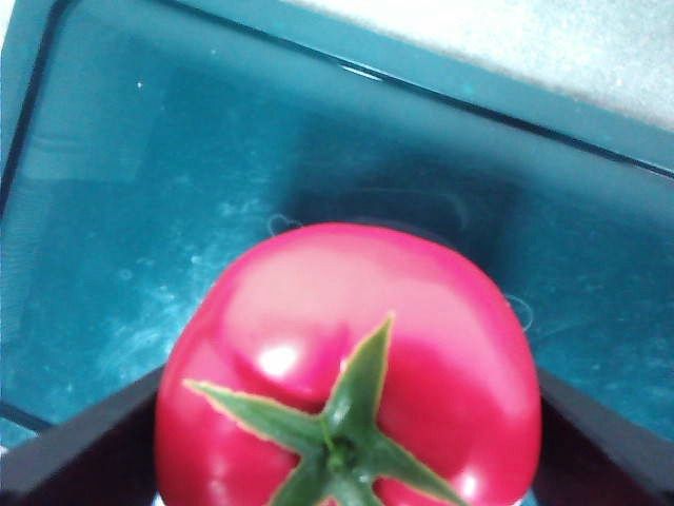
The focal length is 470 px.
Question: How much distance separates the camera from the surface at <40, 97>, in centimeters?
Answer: 14.8 cm

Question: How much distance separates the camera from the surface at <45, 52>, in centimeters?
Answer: 14.7 cm

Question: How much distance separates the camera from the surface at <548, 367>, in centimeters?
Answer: 13.6 cm

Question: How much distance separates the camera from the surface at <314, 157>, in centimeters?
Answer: 13.9 cm

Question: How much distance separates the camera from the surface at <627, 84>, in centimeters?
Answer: 12.8 cm

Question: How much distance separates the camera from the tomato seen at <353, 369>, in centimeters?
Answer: 8.3 cm

